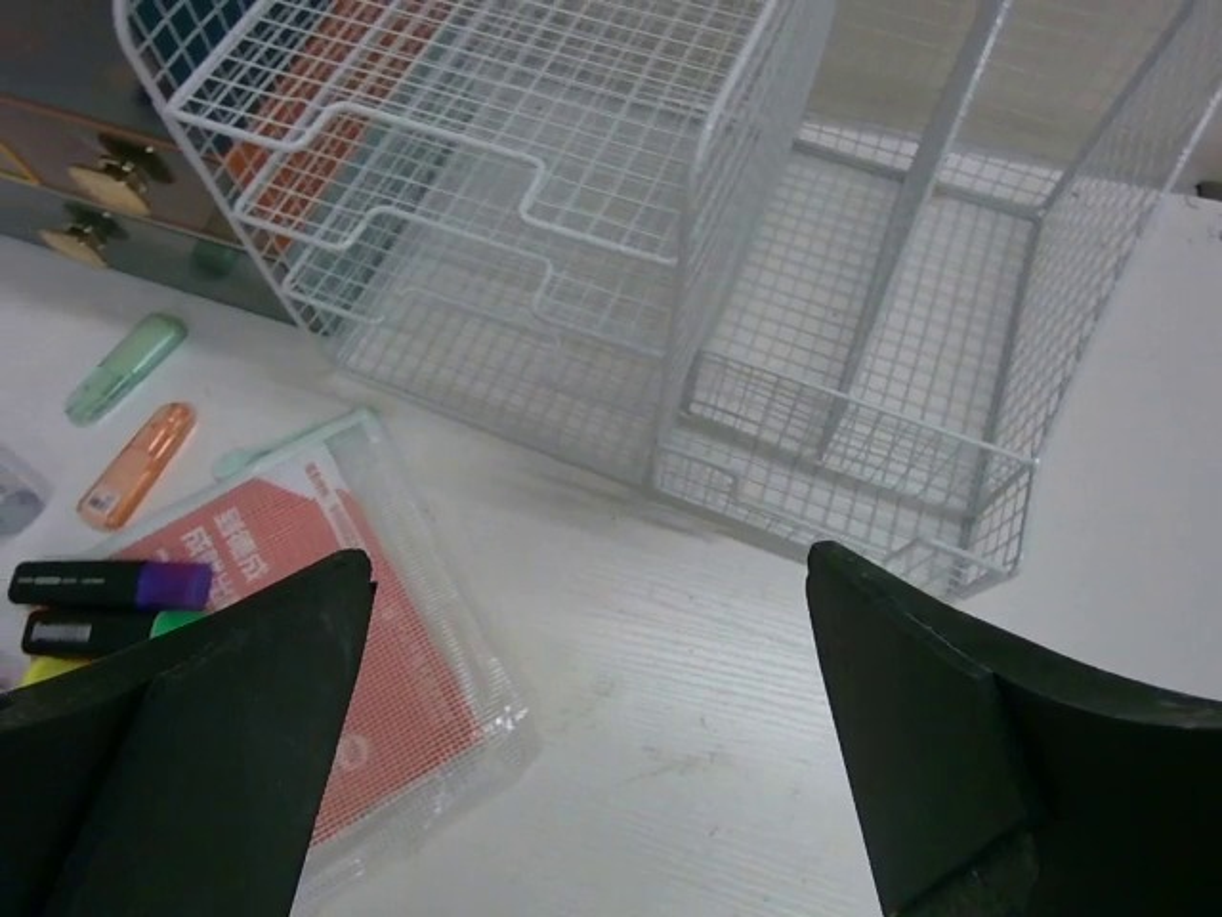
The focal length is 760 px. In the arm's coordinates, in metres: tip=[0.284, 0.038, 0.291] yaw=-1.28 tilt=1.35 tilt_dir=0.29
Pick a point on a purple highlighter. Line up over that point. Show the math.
Purple highlighter: pixel (62, 583)
Where the gripper would land: (610, 744)
Error right in the picture ≈ -0.300 m
Error up in the picture ≈ 0.082 m
Picture right, in the arm's axes = (cos(yaw), sin(yaw)) = (cos(-1.28), sin(-1.28)) = (0.287, -0.958)
Picture up, in the arm's axes = (-sin(yaw), cos(yaw)) = (0.958, 0.287)
Move = error right × picture right + error up × picture up = -0.300 × (0.287, -0.958) + 0.082 × (0.958, 0.287) = (-0.008, 0.311) m
Goal = tip + move = (0.284, 0.038) + (-0.008, 0.311) = (0.276, 0.349) m
Length of the move = √((-0.008)² + 0.311²) = 0.311 m
Lined up before the move (within 0.02 m)? 0.311 ≥ 0.02, so no
